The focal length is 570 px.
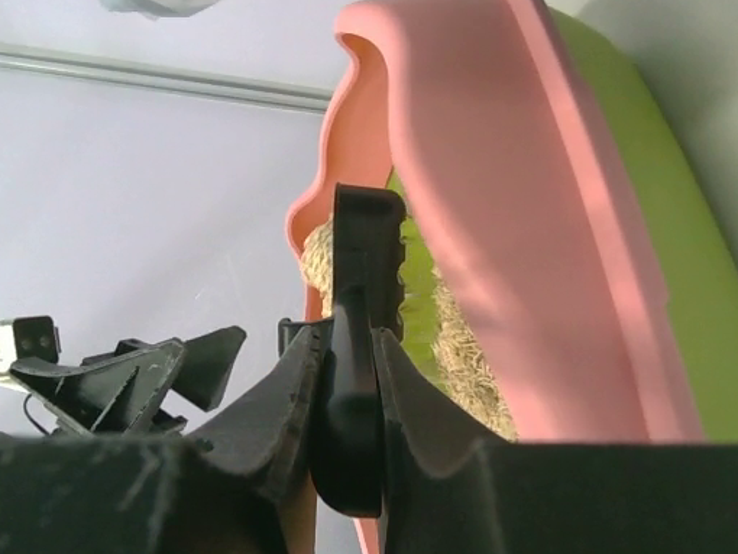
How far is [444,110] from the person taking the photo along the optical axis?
0.221 metres

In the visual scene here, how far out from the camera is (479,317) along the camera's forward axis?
18.6 centimetres

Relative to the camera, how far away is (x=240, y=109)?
2.898 ft

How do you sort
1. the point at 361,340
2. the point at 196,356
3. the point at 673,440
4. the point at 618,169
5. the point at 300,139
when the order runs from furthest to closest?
the point at 300,139 > the point at 196,356 > the point at 618,169 > the point at 673,440 > the point at 361,340

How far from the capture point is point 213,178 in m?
0.849

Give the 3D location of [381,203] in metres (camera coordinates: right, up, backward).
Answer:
(0.004, 0.027, -0.206)

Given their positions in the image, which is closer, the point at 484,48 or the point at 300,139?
the point at 484,48

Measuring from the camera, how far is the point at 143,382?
1.189 ft

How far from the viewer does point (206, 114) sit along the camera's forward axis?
865mm

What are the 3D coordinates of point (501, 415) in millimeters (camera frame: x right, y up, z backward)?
(79, -83, -340)

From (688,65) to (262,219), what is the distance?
669mm

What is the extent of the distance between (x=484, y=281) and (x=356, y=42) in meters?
0.180

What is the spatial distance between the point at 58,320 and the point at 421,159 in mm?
703

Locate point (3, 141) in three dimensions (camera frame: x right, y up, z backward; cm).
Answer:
(-51.6, 19.2, -77.3)

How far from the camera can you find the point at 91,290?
2.518ft

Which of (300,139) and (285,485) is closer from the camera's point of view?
(285,485)

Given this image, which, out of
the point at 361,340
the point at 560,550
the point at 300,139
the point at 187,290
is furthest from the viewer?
the point at 300,139

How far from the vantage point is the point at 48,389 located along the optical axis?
0.367 metres

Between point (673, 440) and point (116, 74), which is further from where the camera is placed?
point (116, 74)

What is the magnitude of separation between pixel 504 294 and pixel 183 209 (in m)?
0.727

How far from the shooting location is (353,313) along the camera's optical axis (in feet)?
0.529

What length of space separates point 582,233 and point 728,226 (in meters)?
0.089

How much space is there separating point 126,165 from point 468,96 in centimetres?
71.5
